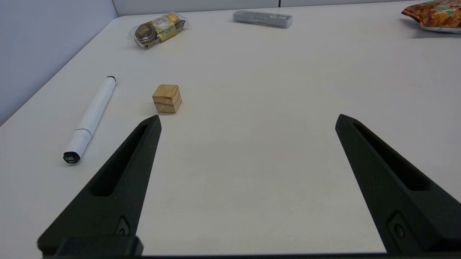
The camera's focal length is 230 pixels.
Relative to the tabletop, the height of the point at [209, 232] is 0.000m.
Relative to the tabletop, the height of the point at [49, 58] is 0.020m.
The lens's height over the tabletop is 0.174m.
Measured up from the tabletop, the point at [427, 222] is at 0.109m.
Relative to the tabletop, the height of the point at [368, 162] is 0.098m.
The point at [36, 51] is 0.038m above the tabletop.
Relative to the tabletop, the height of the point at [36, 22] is 0.070m.
